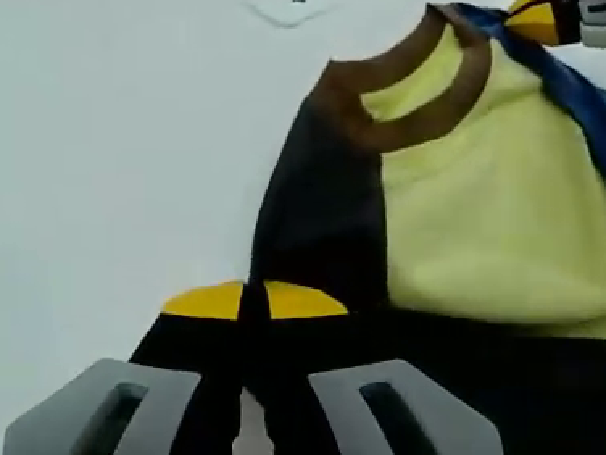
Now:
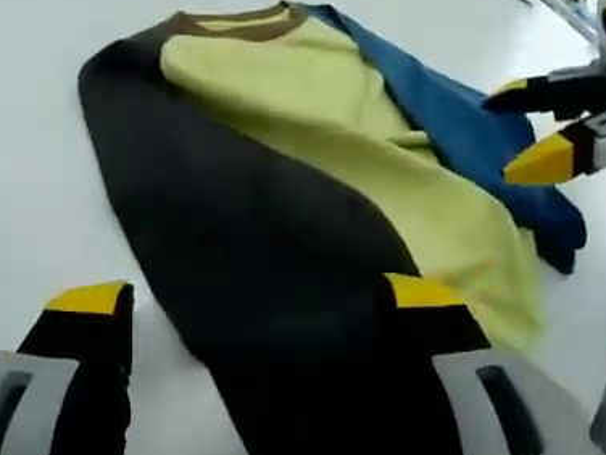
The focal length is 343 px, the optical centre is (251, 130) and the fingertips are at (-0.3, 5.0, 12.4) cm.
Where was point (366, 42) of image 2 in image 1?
[542, 68]
